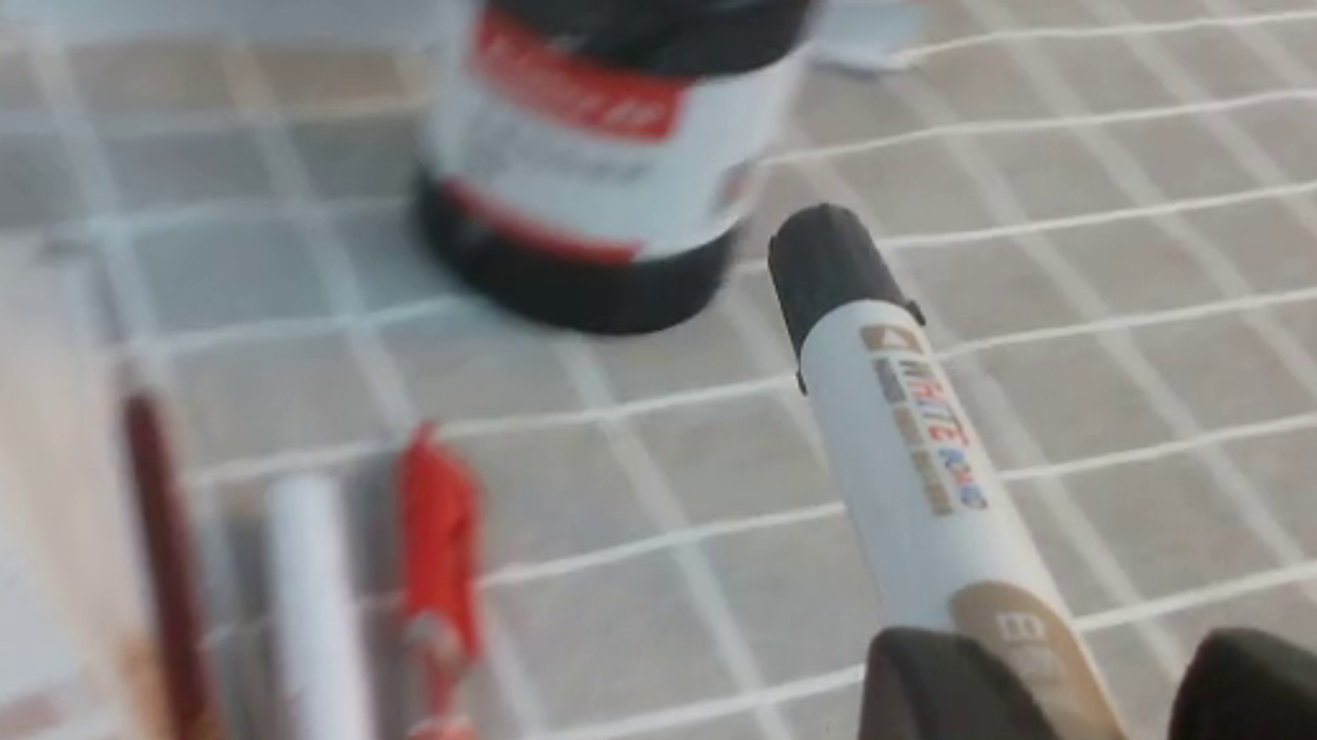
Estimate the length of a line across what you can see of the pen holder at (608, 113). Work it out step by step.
True span ≈ 7.6 cm
Edge pixels: (441, 30), (764, 154)
Span in pixels = sqrt((764 - 441)^2 + (154 - 30)^2) = 346 px
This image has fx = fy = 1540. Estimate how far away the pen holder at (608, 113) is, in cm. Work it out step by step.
Distance = focal length * true span / span in pixels = 1540 * 7.6 / 346 = 33.8 cm
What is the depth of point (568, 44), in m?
0.308
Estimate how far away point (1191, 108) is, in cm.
47.1
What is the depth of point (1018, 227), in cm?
41.9
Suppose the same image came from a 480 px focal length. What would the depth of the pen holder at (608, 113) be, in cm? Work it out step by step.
Distance = focal length * true span / span in pixels = 480 * 7.6 / 346 = 10.5 cm
